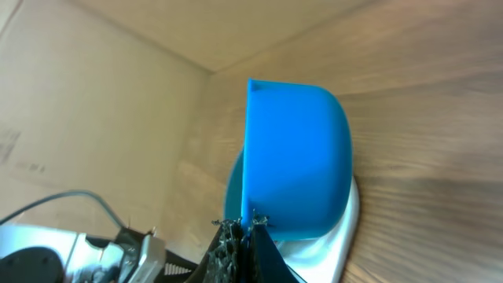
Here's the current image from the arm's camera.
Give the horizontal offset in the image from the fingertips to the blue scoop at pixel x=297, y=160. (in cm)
1.9cm right or so.
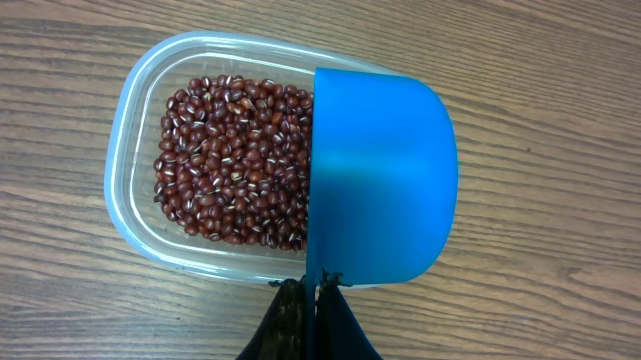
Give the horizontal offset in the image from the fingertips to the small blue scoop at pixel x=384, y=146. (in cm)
2.0cm right or so.
